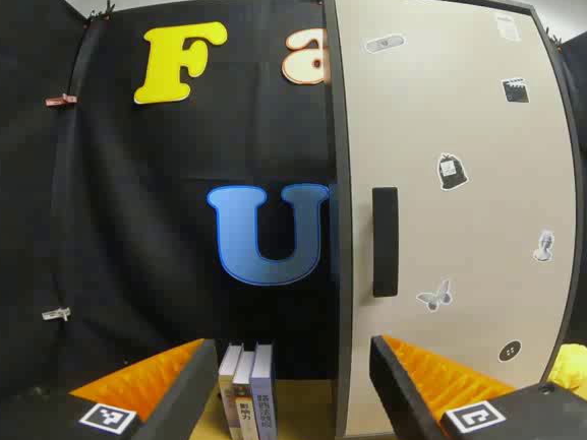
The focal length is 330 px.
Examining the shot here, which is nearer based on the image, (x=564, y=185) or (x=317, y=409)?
(x=564, y=185)

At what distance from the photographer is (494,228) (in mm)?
392

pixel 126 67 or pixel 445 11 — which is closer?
pixel 445 11

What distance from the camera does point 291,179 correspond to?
2.851ft

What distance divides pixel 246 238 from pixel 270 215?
93 mm

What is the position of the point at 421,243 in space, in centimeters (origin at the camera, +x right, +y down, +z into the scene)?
(16.5, 3.7, 39.7)

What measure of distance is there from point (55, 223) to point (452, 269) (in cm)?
99.2

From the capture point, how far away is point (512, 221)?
0.390 m

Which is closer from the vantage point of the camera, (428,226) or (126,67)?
(428,226)

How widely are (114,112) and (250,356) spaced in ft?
2.781

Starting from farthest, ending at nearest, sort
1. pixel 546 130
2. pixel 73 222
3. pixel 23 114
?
pixel 73 222
pixel 23 114
pixel 546 130

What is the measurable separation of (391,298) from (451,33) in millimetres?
453

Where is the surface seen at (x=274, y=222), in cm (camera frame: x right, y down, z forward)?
(-5.2, 0.7, 86.8)

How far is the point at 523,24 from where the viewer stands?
36.0 centimetres

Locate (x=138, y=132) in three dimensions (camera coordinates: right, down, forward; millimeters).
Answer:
(-456, -281, 845)

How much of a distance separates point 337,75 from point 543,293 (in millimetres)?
498

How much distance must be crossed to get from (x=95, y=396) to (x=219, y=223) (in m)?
0.787

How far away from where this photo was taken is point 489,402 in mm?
73

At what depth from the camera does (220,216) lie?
85.7cm

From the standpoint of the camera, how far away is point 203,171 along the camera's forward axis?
2.825 ft

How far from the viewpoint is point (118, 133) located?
0.834 meters

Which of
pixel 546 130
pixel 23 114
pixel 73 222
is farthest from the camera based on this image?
pixel 73 222

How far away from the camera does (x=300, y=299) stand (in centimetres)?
87.9
